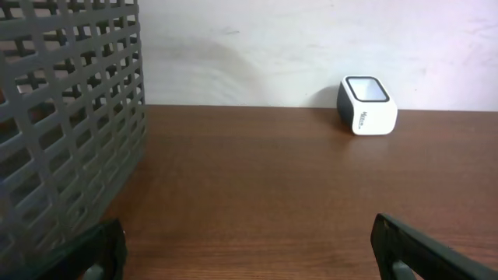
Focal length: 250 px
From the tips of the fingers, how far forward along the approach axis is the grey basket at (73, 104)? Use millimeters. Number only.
139
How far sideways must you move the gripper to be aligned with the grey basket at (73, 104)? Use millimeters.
left 155
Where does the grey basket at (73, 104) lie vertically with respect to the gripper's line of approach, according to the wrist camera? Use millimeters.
up 4
